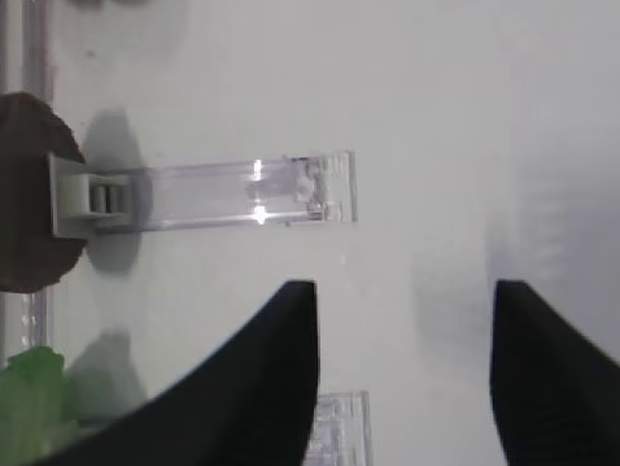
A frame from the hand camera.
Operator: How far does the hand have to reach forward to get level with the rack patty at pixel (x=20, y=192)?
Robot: about 0.154 meters
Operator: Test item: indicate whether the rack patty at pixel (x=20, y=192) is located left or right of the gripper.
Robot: left
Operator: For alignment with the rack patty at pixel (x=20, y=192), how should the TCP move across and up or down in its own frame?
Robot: 0.166 meters left and 0.034 meters down
